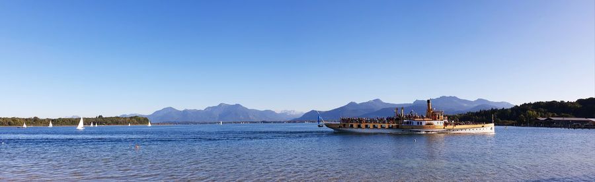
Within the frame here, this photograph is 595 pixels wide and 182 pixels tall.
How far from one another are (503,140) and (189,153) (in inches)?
2235

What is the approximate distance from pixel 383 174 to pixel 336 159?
10966 millimetres

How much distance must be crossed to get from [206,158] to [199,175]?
1243 cm

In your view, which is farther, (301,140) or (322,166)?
(301,140)

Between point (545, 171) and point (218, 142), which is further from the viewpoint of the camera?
point (218, 142)

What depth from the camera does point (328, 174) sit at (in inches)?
1107

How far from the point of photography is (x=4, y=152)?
49.3 meters

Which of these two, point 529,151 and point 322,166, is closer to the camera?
point 322,166

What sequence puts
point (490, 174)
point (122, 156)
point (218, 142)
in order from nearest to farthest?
point (490, 174)
point (122, 156)
point (218, 142)

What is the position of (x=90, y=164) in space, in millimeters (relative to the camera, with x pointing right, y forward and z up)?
(-19513, 35094, -6940)

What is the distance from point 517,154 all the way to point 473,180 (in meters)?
21.1

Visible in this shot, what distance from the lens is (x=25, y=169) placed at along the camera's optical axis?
31.9 metres

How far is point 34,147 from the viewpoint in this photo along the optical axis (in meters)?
59.2

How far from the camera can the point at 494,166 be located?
106 ft

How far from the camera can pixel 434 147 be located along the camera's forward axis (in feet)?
173

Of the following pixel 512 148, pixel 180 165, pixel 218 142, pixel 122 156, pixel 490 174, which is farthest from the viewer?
pixel 218 142

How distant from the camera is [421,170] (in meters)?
30.0

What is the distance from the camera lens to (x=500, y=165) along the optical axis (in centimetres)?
3269

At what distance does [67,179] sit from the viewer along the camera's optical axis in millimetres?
26484

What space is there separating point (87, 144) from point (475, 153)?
202ft

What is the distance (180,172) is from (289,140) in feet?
145

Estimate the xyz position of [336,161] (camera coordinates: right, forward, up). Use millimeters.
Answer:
(3819, 36812, -6953)

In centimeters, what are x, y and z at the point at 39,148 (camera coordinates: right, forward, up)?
(-3974, 5753, -883)
